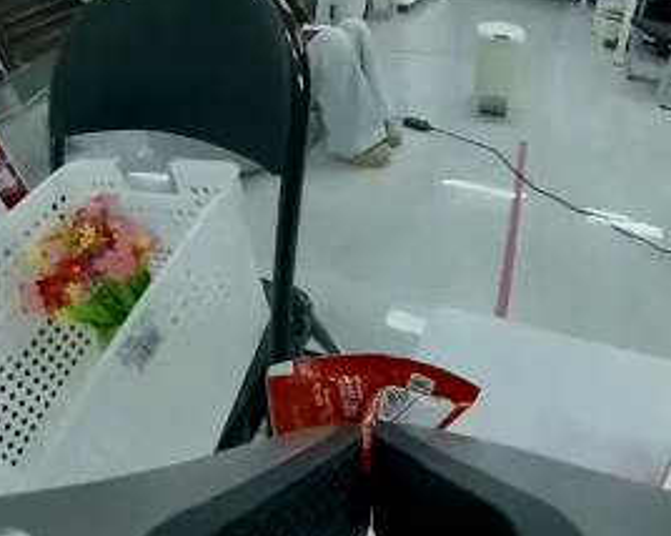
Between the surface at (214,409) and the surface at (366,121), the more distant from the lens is the surface at (366,121).
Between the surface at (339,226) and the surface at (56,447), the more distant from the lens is the surface at (339,226).
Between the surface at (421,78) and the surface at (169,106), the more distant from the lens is the surface at (421,78).
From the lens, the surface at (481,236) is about 111.1 centimetres away.
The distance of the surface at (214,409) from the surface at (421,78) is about 215.8 centimetres.
